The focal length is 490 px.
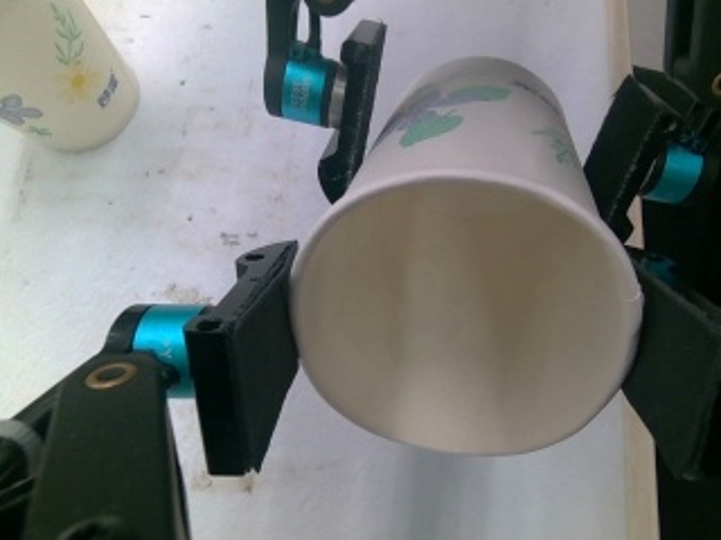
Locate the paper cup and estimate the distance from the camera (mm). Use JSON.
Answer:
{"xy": [463, 322], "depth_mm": 95}

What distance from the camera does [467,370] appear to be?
0.095m

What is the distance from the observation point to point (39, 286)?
222 mm

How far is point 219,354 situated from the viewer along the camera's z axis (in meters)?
0.071

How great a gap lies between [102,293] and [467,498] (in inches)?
6.73

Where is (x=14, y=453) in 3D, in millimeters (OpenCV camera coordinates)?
(-43, 23, 65)

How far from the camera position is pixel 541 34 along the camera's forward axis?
223 mm

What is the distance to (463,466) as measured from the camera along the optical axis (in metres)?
0.181

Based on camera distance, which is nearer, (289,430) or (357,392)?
(357,392)

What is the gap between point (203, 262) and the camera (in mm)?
215

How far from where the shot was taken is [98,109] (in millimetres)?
217

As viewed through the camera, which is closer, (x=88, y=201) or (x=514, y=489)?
(x=514, y=489)

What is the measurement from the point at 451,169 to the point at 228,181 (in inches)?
6.94

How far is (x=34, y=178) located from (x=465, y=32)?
0.689 feet

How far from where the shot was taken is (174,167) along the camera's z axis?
22.8cm

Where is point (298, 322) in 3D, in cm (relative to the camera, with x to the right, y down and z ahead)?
(-1.1, 0.9, 8.9)

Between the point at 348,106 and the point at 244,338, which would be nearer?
the point at 244,338

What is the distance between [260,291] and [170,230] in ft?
0.512
